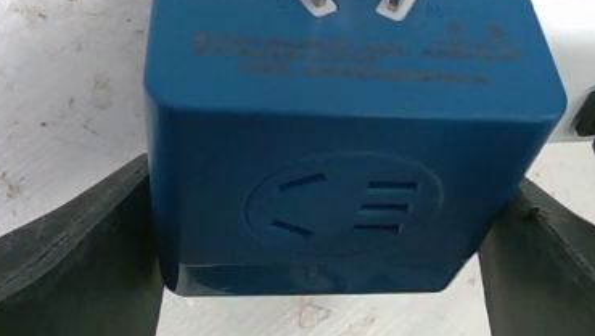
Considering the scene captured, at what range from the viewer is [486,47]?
10.0 cm

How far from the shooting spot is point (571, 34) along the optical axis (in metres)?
0.117

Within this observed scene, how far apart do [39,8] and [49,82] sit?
2.3 cm

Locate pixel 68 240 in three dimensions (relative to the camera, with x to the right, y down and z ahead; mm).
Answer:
(-32, 10, 102)

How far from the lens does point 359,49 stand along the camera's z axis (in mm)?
97

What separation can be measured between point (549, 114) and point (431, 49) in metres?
0.019

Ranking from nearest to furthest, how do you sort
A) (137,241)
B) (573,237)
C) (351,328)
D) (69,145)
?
(573,237), (137,241), (69,145), (351,328)

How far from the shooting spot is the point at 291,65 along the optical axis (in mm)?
94

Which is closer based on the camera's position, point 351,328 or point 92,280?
point 92,280

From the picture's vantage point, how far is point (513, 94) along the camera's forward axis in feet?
0.314

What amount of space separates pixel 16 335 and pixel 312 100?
44mm

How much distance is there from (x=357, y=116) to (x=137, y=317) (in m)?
0.059

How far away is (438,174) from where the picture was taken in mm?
103

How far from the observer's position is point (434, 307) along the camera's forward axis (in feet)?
0.945

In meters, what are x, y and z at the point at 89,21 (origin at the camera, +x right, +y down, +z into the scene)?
(-0.065, -0.046, 0.218)

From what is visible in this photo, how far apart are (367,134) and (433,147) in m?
0.010

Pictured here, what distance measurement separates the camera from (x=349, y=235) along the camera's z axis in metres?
0.117

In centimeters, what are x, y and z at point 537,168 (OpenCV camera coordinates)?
(10.2, 0.0, 29.1)

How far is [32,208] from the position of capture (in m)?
0.226

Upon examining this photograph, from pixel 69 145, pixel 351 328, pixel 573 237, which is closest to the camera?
pixel 573 237

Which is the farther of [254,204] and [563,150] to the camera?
[563,150]

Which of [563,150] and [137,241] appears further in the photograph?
[563,150]
